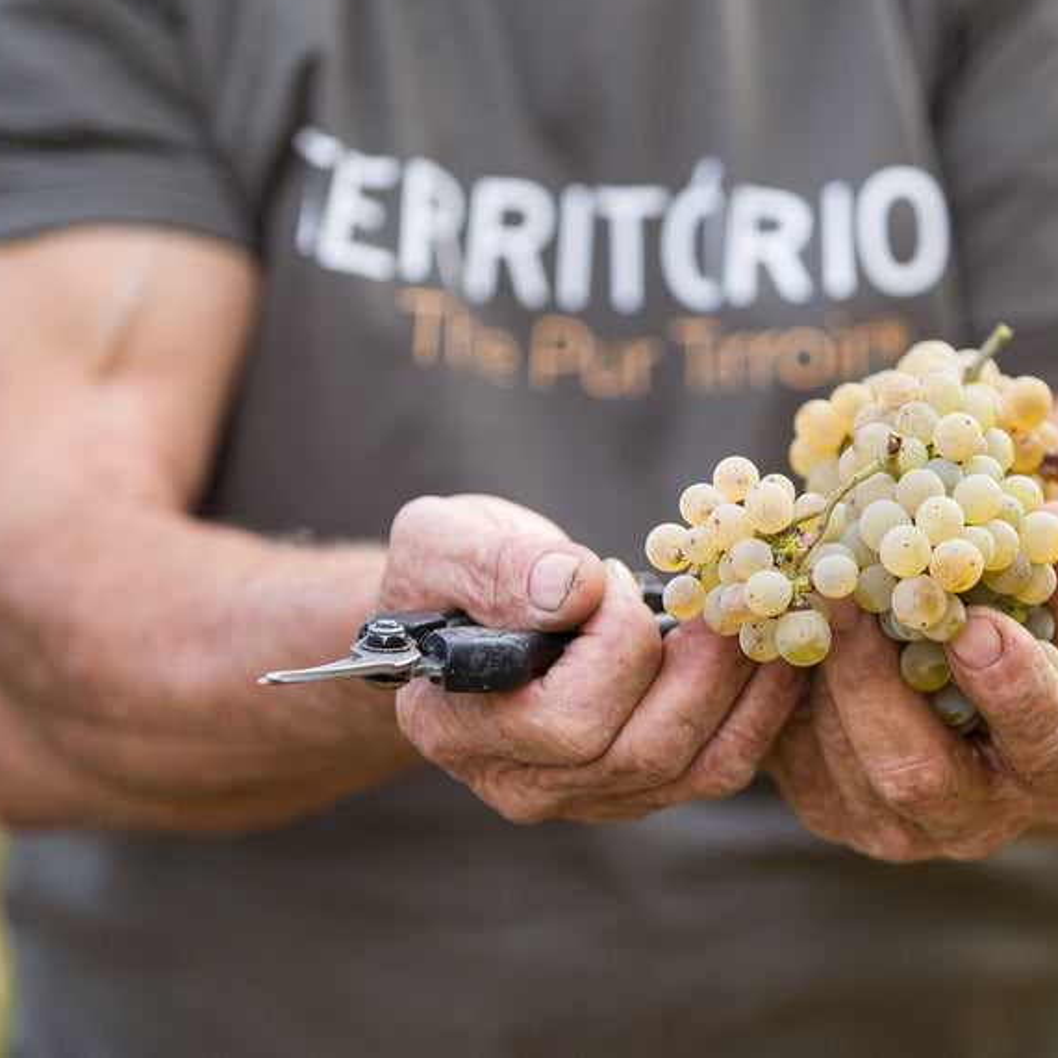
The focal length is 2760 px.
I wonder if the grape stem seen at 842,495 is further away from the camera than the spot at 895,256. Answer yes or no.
no
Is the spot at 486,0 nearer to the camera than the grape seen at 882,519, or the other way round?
the grape seen at 882,519
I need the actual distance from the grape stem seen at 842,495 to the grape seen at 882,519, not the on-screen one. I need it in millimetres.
16 millimetres
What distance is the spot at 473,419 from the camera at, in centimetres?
125.1 centimetres
